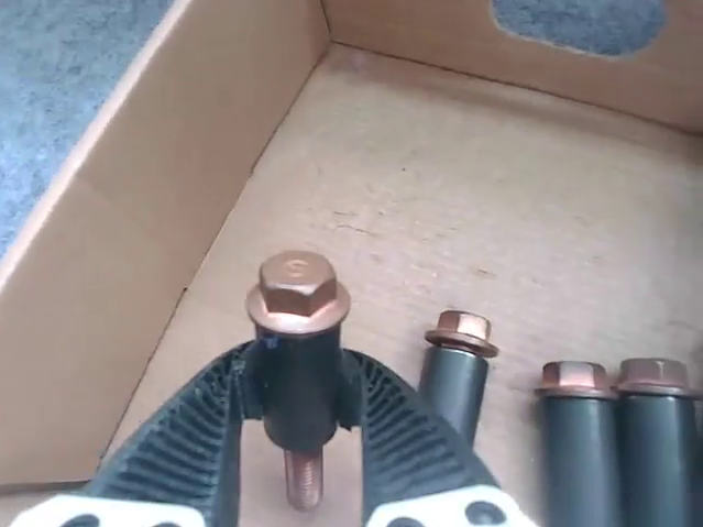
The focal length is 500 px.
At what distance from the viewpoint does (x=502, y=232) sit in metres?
0.190

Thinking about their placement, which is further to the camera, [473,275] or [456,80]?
[456,80]

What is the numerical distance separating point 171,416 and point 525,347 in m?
0.123

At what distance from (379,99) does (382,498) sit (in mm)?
180

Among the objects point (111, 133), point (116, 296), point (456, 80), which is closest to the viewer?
point (111, 133)

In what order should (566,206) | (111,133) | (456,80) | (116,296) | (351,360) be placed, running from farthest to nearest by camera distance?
(456,80) → (566,206) → (116,296) → (111,133) → (351,360)

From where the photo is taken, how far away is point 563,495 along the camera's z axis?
147 mm

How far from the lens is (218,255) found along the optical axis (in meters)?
0.206

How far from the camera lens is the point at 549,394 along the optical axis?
15.5 cm

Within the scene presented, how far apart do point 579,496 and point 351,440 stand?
0.071 meters

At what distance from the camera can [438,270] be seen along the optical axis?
0.621ft

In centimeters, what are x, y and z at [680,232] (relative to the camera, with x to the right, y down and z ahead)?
(11.5, -1.1, 17.8)

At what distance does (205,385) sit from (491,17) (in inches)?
6.56

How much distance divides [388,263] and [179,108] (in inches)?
3.63

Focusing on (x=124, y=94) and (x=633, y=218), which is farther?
(x=633, y=218)

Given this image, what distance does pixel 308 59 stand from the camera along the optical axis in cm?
22.8

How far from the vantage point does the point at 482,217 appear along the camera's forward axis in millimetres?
194

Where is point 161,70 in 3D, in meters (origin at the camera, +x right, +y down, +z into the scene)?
(-0.058, -0.059, 0.151)

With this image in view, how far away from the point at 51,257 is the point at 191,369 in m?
0.071

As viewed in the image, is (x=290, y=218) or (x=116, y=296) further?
(x=290, y=218)

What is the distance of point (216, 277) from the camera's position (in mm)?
202

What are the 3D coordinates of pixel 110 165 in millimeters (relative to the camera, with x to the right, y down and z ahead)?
(-70, -28, 145)

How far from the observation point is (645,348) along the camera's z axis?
167 mm
